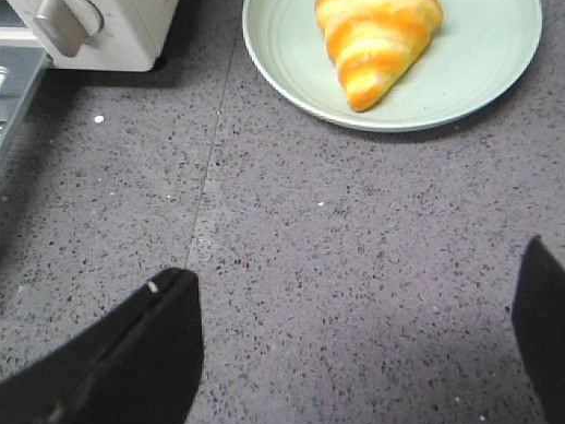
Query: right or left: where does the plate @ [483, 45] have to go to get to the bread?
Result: left
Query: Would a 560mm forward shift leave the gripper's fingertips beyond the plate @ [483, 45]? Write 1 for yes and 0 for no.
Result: 1
